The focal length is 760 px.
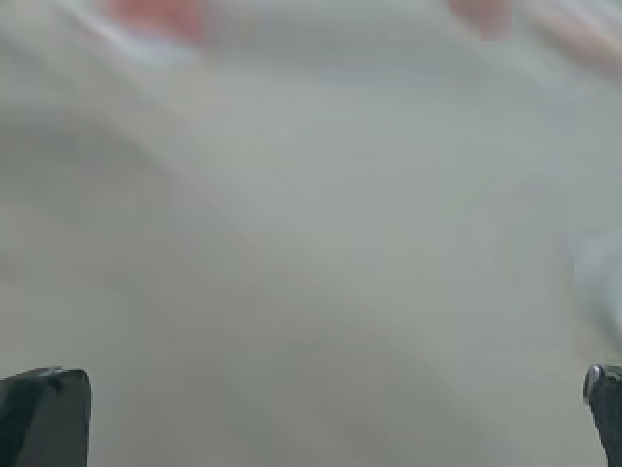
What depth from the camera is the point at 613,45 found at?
0.534 meters

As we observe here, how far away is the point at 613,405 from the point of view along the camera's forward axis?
9.8cm

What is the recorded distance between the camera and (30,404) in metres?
0.074

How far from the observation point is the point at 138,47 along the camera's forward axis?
0.387 metres

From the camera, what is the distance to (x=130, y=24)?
1.302 feet

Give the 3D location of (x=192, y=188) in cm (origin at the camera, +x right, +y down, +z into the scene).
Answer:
(-4.6, -1.7, 29.5)

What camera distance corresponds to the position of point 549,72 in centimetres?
47.3

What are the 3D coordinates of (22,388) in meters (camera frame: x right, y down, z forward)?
(-0.030, 0.016, 0.076)

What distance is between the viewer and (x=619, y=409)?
96 mm

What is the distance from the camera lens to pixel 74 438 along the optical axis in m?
0.089

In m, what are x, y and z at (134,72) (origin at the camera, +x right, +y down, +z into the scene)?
(-0.084, -0.076, 0.365)

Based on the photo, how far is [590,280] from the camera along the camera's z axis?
0.291m
